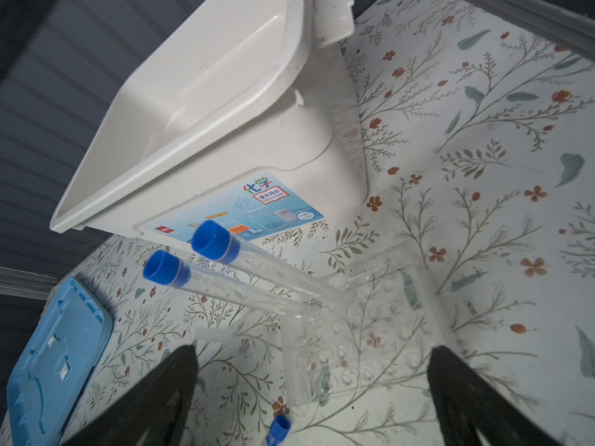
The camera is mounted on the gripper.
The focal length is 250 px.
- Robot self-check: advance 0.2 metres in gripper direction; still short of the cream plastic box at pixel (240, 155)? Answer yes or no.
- no
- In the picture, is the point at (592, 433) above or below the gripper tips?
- below
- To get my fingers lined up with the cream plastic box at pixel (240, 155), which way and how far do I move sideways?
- 4.9 centimetres to the left
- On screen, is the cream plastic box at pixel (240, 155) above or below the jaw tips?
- above
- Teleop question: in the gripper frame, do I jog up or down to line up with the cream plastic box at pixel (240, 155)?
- up
